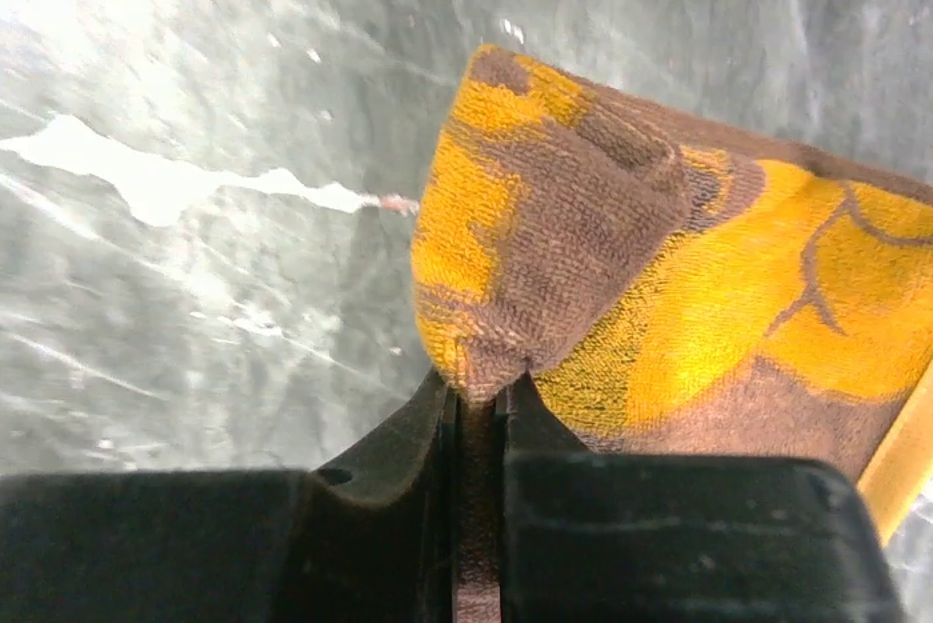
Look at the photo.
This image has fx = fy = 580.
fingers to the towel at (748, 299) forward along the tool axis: 1.1 in
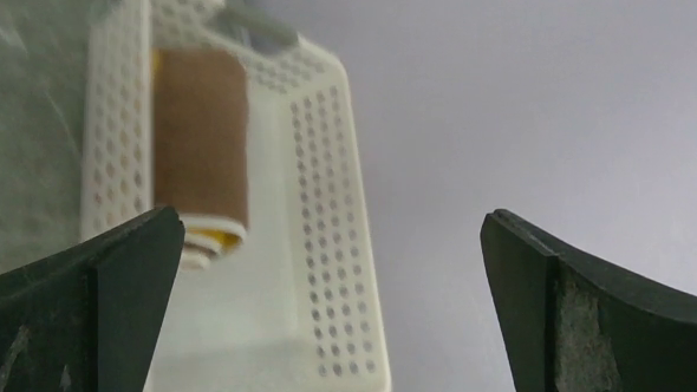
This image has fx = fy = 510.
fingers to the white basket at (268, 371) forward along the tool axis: 1.8 in
